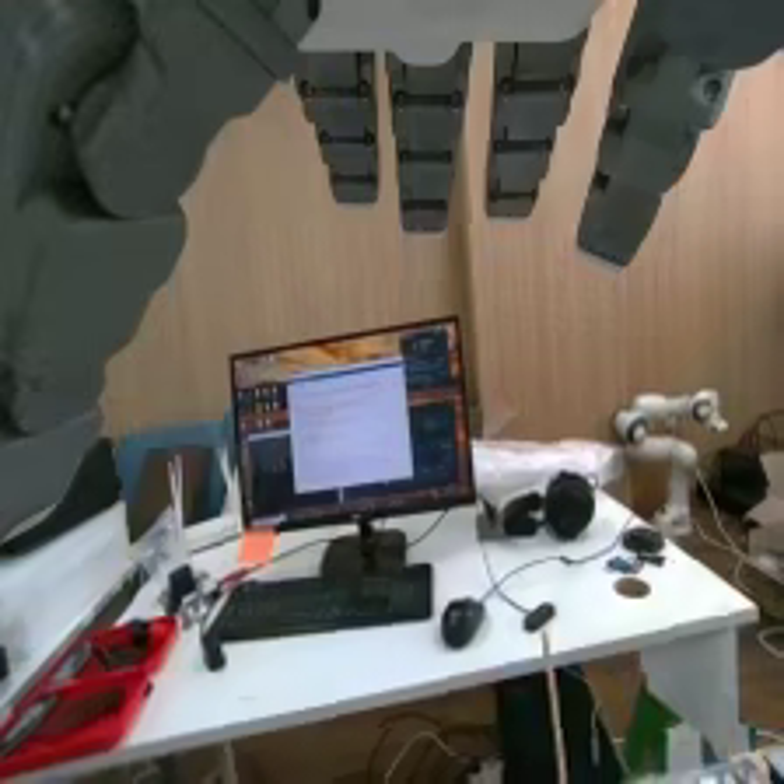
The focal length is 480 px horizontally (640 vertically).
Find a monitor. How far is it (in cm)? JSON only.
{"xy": [369, 425], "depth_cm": 107.3}
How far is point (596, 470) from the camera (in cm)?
116.1
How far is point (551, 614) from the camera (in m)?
0.811
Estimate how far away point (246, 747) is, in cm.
171.1
